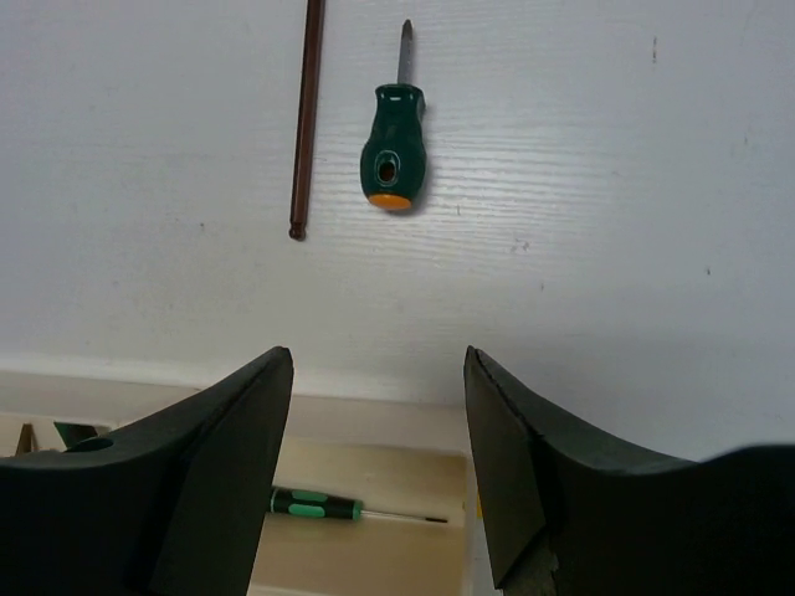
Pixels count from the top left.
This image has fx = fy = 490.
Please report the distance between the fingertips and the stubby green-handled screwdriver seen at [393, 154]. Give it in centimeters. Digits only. 12.5
